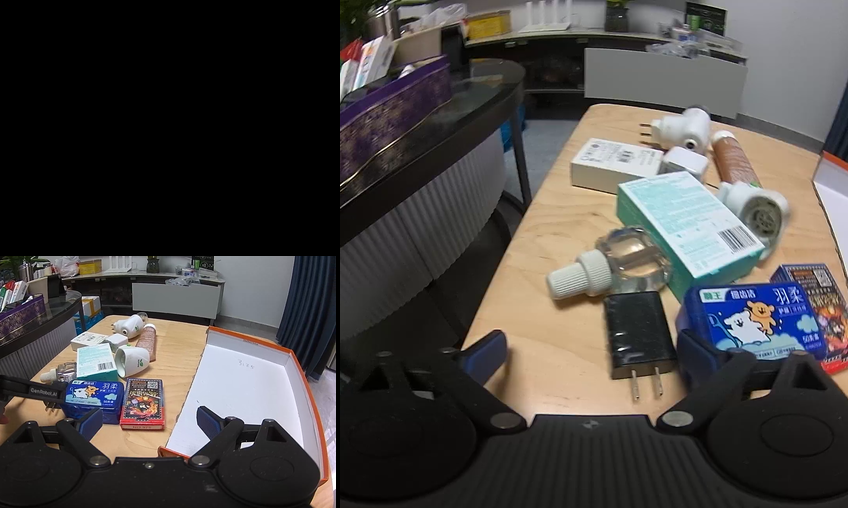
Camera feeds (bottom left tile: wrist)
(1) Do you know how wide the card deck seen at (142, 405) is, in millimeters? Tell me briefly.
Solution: The card deck seen at (142, 405) measures 58 mm across.
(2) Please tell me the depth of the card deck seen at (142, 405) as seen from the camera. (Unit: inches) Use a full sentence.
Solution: The camera is separated from the card deck seen at (142, 405) by 9.4 in.
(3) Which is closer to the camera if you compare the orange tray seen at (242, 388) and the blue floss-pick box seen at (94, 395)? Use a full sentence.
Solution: Between the blue floss-pick box seen at (94, 395) and the orange tray seen at (242, 388), the nearer to the camera turns out to be the blue floss-pick box.
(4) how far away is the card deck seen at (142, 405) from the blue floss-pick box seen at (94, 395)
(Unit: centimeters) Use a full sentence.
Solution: The real-world distance between the blue floss-pick box seen at (94, 395) and the card deck seen at (142, 405) is approximately 6.8 cm.
